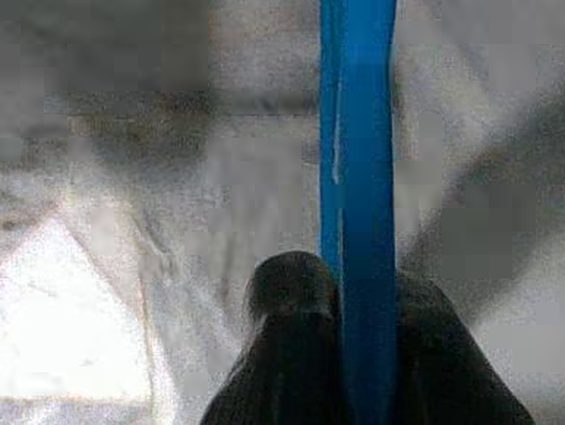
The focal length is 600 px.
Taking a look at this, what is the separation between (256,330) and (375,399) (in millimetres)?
17

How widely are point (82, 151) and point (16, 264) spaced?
14.6 cm

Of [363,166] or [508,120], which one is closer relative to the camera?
[363,166]

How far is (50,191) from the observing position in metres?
0.67

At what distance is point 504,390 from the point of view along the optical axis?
62 mm

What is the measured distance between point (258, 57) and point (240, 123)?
0.07 metres

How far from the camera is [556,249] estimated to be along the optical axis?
2.042ft

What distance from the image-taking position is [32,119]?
2.232 ft

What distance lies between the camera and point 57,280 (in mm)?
664

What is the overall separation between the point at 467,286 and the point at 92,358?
41.6 centimetres

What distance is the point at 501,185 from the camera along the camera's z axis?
0.63 m

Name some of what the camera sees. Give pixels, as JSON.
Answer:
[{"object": "blue hanger", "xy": [362, 123]}]

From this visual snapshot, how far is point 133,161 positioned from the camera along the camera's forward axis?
0.67m

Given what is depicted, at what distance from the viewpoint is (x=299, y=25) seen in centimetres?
66.2

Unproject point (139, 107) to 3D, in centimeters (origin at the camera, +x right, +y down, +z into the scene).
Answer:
(-15.5, -11.3, 66.9)

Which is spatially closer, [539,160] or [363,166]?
[363,166]

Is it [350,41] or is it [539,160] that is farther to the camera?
[539,160]

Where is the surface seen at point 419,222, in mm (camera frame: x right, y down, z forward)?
(148, 11, 635)
